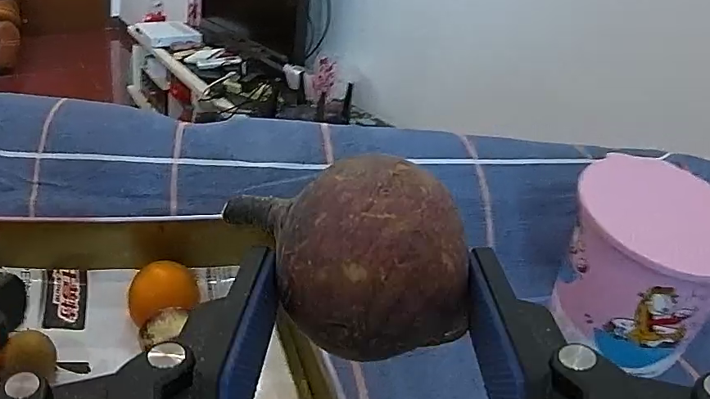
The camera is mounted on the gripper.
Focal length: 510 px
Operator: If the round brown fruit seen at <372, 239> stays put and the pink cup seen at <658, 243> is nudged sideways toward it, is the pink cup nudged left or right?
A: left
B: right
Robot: A
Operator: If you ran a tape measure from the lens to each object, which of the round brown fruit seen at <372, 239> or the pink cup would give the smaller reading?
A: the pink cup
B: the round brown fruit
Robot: B
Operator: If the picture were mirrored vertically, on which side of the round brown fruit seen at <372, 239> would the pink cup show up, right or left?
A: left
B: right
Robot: B
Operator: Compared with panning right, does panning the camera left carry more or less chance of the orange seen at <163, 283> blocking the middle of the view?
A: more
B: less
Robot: A
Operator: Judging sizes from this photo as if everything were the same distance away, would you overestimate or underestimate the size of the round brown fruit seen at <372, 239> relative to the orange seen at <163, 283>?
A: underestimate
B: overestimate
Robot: B
